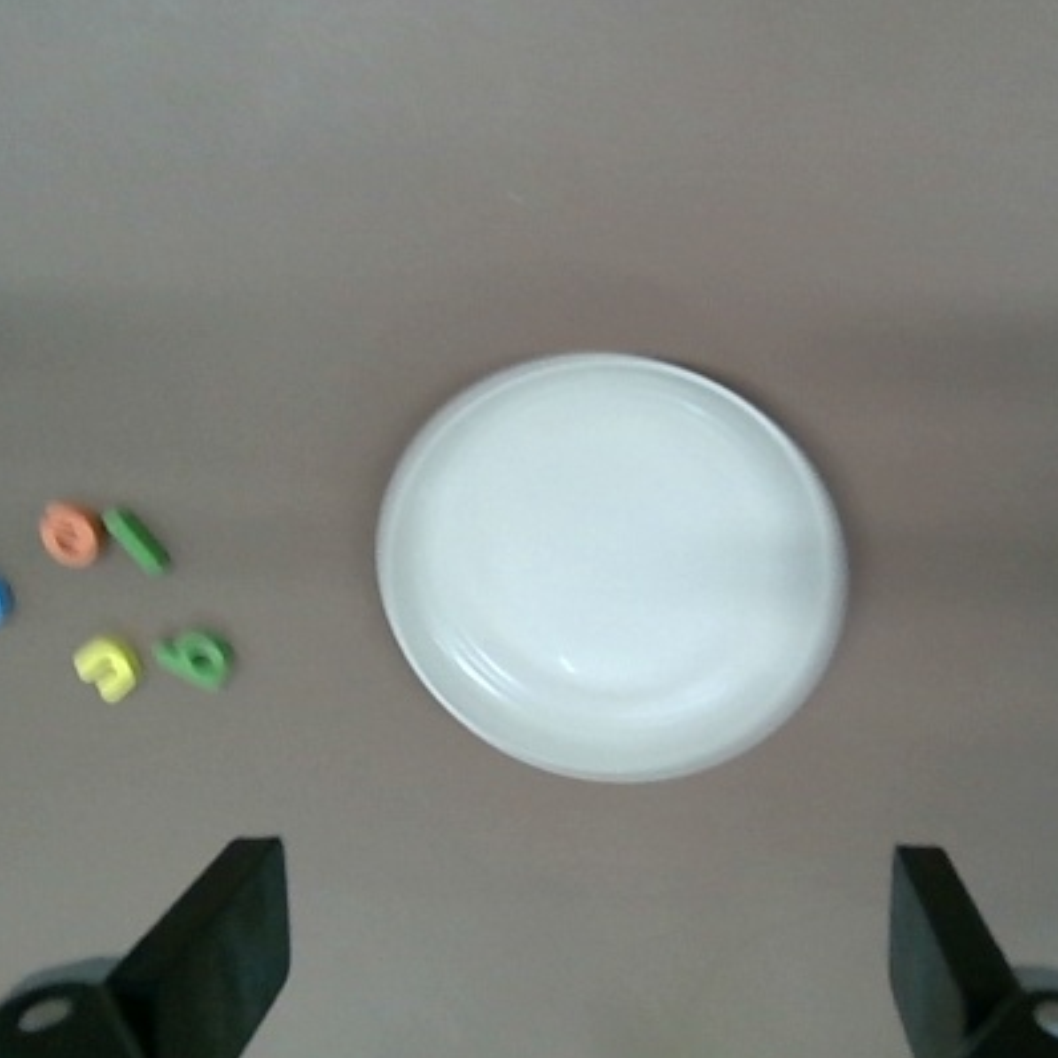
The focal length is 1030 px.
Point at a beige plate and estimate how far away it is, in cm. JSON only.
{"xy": [610, 567], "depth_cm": 46.9}
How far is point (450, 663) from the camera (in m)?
0.477
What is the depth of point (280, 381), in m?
0.448
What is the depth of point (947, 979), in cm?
11.7
